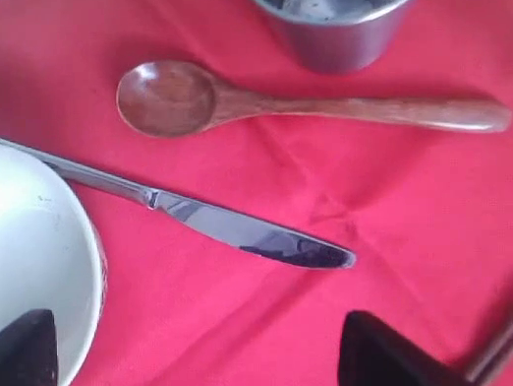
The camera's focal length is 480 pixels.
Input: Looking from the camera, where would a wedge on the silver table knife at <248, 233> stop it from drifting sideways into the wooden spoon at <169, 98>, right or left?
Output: left
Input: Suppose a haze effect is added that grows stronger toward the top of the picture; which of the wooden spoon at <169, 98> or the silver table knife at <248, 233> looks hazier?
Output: the wooden spoon
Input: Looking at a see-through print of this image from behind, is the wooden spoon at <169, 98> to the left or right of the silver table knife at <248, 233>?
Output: right
